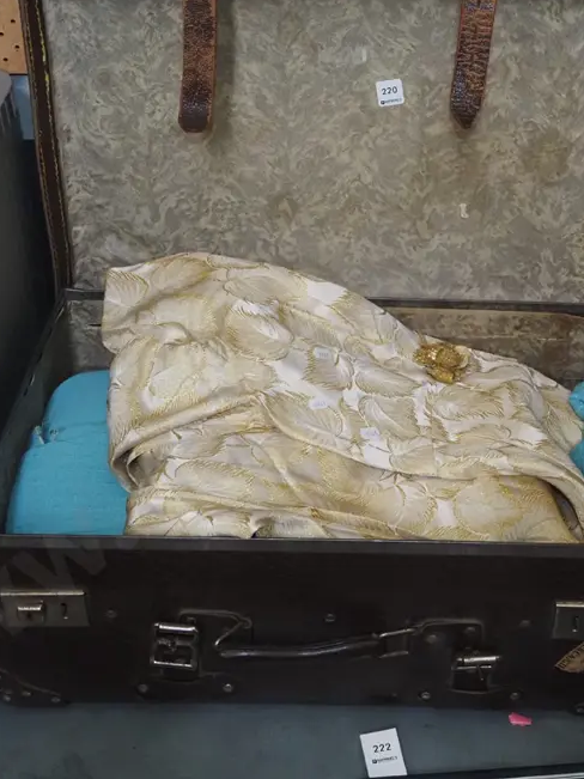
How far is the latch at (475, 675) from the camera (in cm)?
102.2
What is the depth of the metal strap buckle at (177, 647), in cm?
101.8
